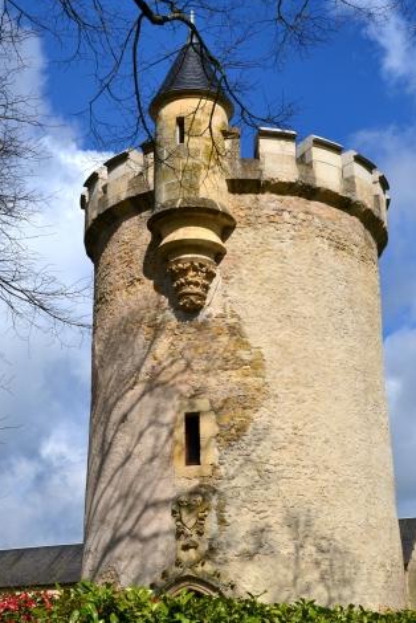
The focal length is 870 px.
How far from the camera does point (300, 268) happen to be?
10956 millimetres

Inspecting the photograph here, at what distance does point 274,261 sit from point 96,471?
3.53 metres

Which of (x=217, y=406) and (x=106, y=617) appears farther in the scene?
(x=217, y=406)

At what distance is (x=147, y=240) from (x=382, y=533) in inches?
186

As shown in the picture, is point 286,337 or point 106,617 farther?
point 286,337

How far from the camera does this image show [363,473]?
10.6 meters

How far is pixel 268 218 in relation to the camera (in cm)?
1110

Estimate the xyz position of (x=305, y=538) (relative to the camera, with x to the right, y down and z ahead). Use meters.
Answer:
(1.09, 2.55, 9.83)

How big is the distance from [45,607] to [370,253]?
751 cm

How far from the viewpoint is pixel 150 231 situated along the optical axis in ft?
36.8

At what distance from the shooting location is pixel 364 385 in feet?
36.6

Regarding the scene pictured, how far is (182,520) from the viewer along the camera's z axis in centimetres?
992

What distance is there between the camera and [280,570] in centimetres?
965

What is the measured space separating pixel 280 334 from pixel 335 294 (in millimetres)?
1091

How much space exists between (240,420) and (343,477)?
1.42 m

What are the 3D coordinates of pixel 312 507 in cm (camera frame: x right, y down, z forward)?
(119, 223, 998)

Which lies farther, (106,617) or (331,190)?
(331,190)

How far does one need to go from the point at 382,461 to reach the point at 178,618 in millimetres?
6097

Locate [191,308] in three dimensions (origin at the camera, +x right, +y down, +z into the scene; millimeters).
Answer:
(-202, -42, 10631)

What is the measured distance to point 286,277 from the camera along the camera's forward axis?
1084 cm

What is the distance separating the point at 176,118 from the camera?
11330mm
